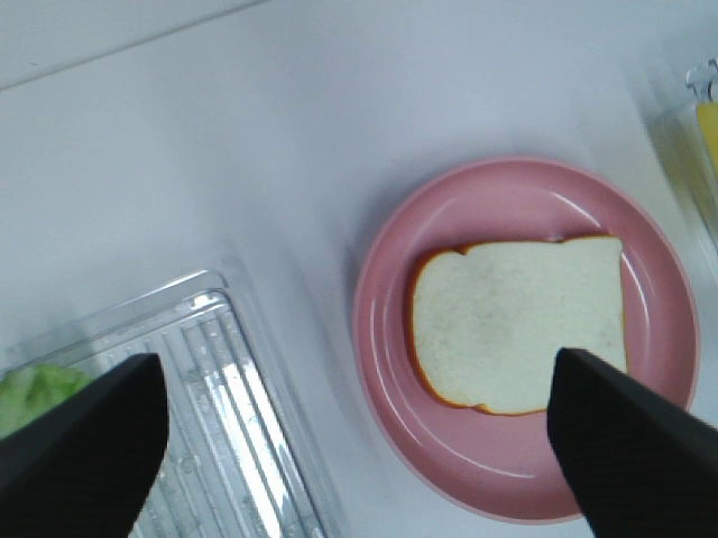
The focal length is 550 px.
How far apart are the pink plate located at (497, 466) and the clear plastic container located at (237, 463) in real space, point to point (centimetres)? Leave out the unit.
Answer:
15.4
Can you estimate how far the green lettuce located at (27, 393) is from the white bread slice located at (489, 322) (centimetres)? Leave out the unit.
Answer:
24.4
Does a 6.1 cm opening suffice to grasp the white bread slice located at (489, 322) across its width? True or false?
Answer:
false
